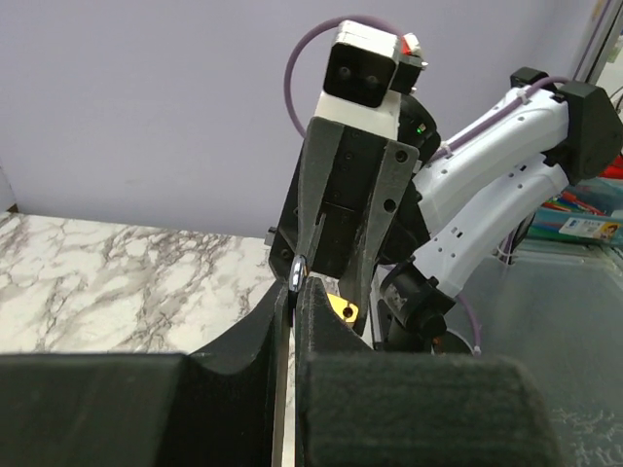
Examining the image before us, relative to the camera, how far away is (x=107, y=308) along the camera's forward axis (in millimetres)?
584

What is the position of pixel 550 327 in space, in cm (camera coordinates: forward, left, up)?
(63.5, -39.6, -14.9)

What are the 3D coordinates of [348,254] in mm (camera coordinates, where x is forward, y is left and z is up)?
(233, -20, -10)

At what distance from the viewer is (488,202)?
0.447 m

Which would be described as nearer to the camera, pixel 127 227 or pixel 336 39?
pixel 336 39

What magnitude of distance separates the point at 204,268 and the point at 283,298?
0.601 metres

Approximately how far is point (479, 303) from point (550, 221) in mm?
296

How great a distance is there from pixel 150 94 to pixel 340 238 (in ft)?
1.948

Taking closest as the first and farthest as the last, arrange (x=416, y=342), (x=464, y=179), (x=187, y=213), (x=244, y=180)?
(x=464, y=179) → (x=416, y=342) → (x=244, y=180) → (x=187, y=213)

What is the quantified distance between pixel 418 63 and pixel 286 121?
1.570 ft

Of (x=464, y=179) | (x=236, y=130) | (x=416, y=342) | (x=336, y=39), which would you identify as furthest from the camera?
(x=236, y=130)

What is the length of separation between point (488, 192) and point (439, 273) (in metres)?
0.113

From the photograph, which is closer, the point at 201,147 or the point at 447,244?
the point at 447,244

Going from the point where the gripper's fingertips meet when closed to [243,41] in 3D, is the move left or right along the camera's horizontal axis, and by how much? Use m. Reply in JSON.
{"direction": "left", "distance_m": 0.109}

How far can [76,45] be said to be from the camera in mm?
632

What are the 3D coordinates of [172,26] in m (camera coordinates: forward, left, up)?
(0.610, 0.230, 0.342)

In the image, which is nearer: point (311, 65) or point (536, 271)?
point (311, 65)

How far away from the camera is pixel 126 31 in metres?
0.617

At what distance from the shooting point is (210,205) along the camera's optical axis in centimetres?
79.4

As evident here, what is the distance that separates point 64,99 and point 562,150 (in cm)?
78.7

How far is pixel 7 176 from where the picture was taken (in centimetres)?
77.7

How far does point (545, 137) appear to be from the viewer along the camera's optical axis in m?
0.382

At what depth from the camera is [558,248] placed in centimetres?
82.3

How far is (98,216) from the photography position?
2.693 feet

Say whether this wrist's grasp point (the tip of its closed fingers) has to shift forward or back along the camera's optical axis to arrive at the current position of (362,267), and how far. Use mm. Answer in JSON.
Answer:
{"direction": "forward", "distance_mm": 58}

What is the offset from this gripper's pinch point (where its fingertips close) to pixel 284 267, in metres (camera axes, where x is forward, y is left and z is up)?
(0.109, 0.013, -0.001)

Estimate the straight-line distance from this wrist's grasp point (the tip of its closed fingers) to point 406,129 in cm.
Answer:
21.6
